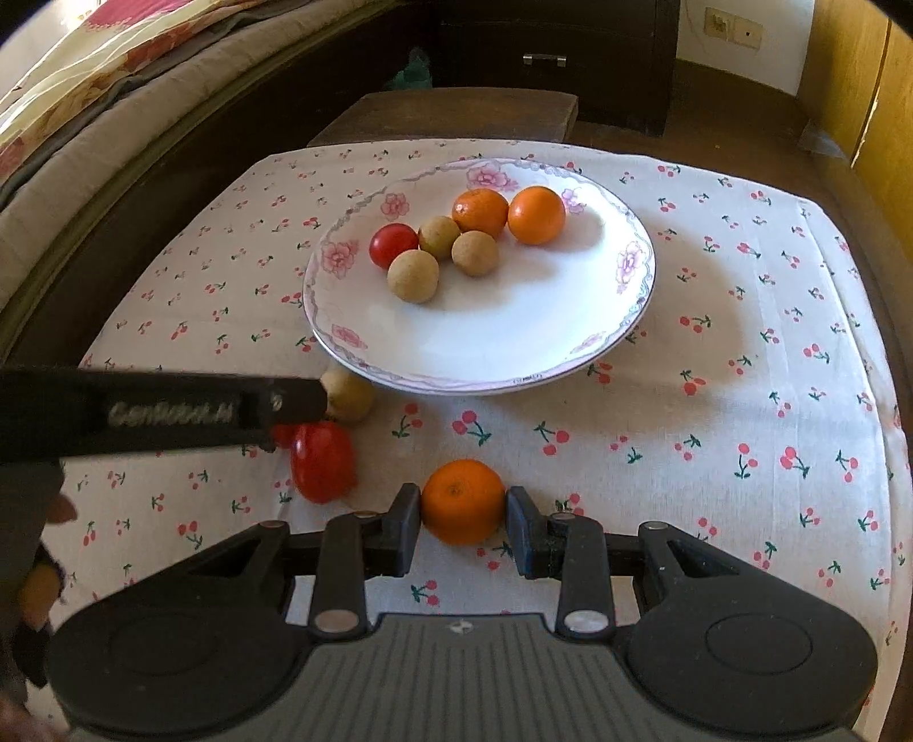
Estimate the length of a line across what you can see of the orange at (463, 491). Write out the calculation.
True size ~ 2.9 cm
Endpoints: (463, 459), (463, 544)
Apparent size = 544 - 459 = 85 px
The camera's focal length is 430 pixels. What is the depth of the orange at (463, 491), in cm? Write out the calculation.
Distance = focal length * true size / apparent size = 430 * 2.9 / 85 = 14.7 cm
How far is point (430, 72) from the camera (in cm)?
72.0
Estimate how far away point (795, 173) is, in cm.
65.9
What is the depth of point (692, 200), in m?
0.255
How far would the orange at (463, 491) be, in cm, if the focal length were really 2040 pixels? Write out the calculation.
Distance = focal length * true size / apparent size = 2040 * 2.9 / 85 = 69.6 cm
